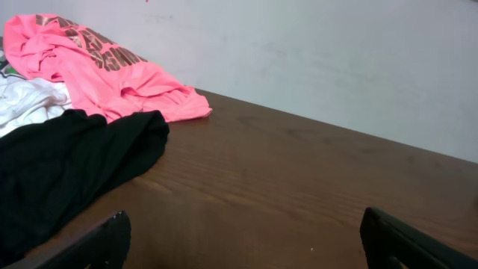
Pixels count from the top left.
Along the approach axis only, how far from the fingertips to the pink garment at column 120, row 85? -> Around 349 millimeters to go.
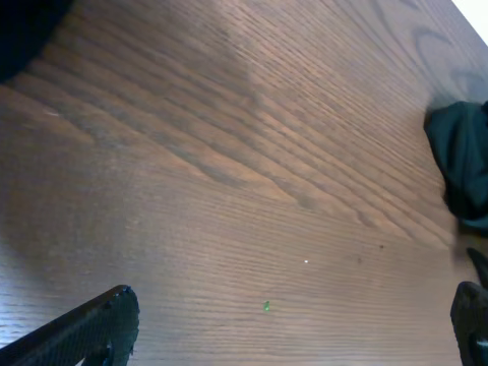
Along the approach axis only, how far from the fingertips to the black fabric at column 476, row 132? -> Around 358 millimeters to go.
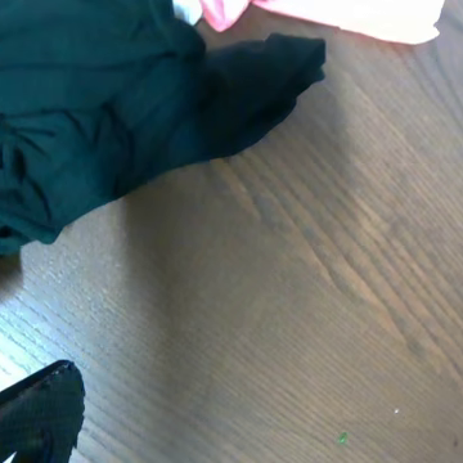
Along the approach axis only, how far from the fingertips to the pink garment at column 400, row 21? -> Around 312 millimeters to go.
